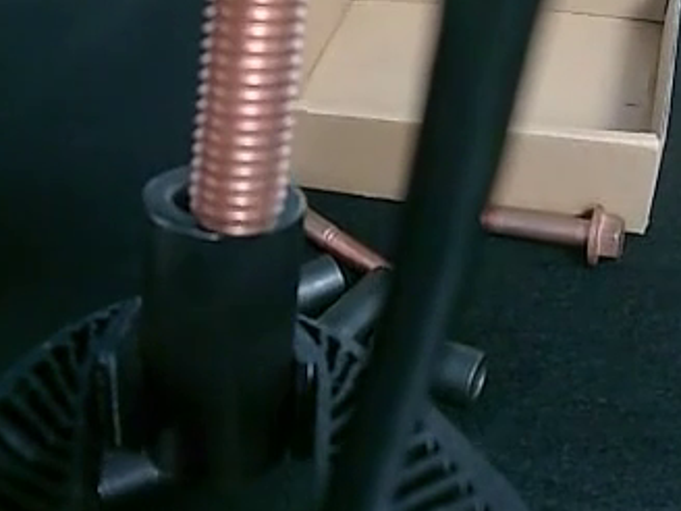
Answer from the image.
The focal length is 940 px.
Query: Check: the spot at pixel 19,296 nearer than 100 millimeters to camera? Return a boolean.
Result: False
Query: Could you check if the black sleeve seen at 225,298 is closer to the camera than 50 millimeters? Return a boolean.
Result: False
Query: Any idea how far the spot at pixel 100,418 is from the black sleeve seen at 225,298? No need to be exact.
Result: 20 millimeters.
